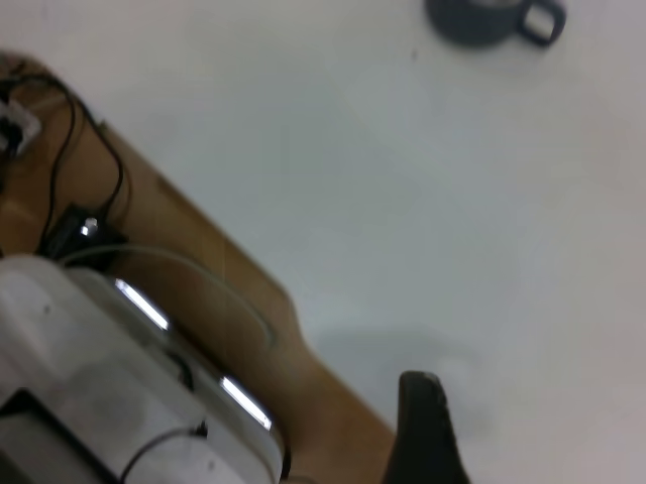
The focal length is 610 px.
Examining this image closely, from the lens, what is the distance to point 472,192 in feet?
1.829

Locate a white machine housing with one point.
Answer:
(102,392)

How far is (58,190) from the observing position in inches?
22.79

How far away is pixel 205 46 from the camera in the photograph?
0.579 m

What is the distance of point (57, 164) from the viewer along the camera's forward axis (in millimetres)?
581

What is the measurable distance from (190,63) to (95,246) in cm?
19.2

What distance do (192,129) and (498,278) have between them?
0.309 meters

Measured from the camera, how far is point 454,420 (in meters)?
0.535

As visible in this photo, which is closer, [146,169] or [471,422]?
[471,422]

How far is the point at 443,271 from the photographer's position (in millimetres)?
550

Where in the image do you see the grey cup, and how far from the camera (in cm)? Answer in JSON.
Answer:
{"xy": [473, 21], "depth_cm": 51.2}

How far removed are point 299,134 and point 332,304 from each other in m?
0.159

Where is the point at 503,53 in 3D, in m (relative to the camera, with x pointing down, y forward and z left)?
(-0.179, 0.572, -0.171)

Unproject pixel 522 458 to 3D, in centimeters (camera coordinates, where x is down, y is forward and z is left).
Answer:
(18.1, 53.1, -17.5)

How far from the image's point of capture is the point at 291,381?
1.806 feet

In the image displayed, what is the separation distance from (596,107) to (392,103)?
0.184 metres

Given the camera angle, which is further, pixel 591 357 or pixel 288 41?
pixel 288 41

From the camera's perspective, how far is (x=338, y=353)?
544 mm
